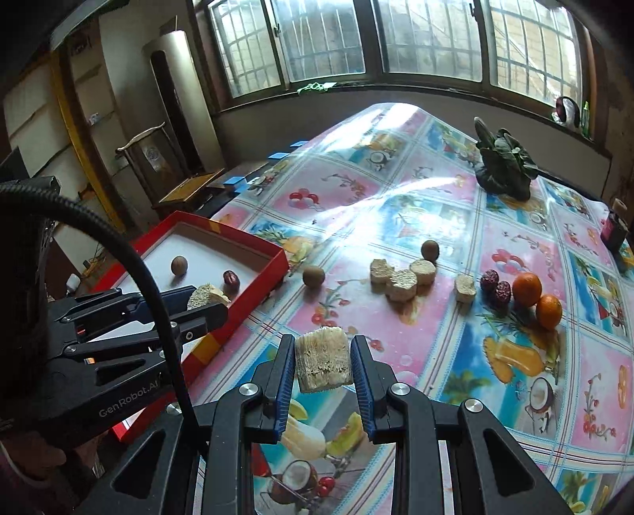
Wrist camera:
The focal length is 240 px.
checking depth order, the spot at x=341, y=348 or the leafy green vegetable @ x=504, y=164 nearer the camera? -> spot at x=341, y=348
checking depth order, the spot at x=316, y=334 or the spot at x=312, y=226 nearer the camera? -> spot at x=316, y=334
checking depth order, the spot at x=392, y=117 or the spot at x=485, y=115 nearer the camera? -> spot at x=392, y=117
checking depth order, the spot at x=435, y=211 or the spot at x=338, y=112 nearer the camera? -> spot at x=435, y=211
